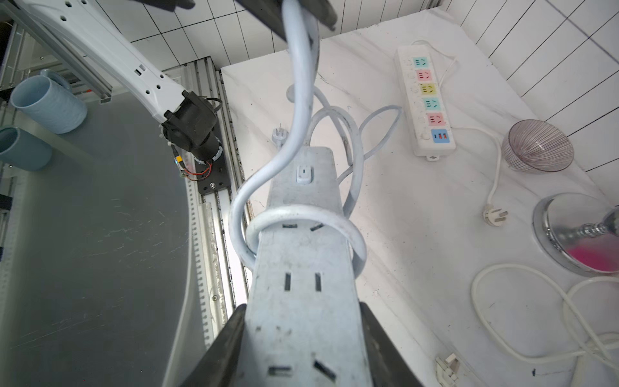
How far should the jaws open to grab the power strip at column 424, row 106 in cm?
8.7 cm.
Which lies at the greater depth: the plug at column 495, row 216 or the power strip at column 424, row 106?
The power strip.
